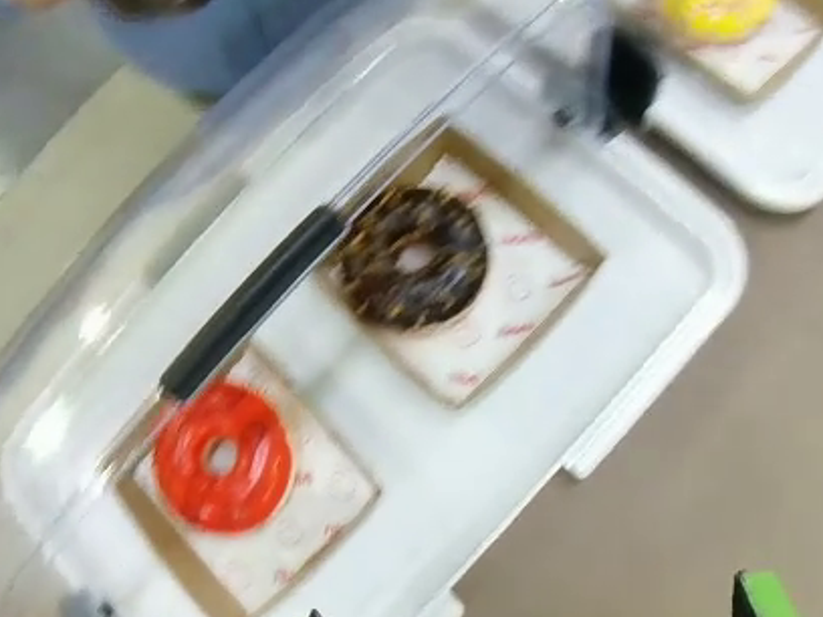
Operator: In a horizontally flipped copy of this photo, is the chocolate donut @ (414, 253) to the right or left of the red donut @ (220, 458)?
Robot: Left.
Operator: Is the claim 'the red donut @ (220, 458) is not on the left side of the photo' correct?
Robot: No.
